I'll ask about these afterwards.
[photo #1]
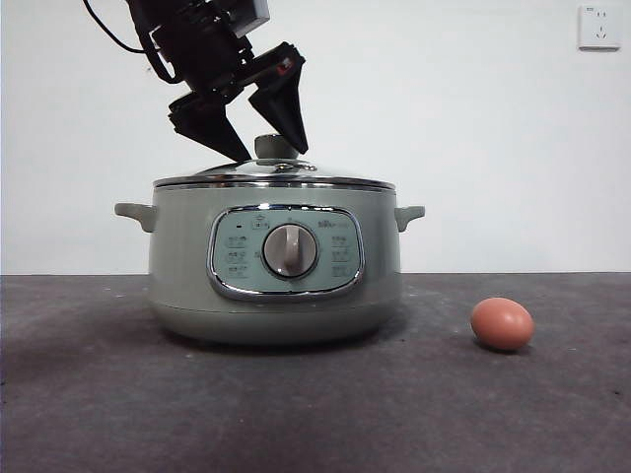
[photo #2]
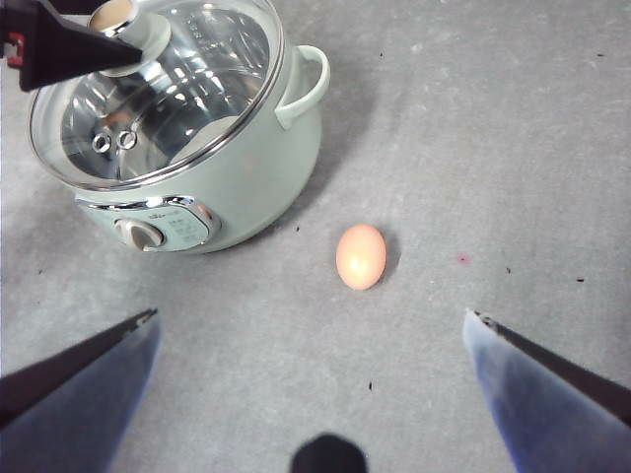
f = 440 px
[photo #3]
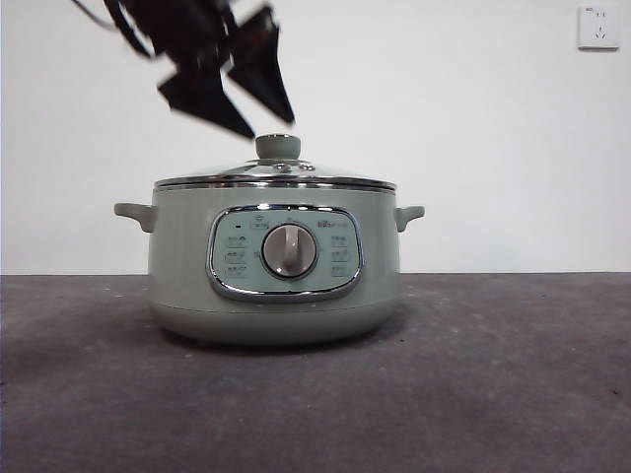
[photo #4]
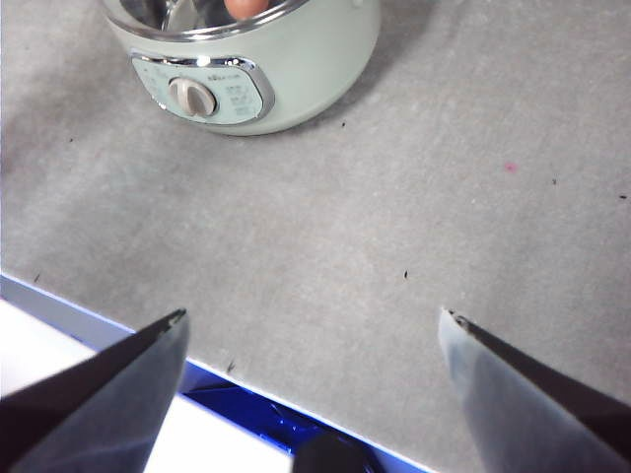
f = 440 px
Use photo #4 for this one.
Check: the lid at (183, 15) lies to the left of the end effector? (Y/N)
Y
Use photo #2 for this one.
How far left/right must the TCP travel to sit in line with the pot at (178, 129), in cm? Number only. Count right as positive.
-15
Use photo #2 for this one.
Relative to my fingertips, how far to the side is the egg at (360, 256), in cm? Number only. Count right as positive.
+3
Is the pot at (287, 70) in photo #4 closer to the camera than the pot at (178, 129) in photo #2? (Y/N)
Y
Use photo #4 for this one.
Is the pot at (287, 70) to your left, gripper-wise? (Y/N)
Y
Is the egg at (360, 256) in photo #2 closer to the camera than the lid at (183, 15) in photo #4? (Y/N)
Y
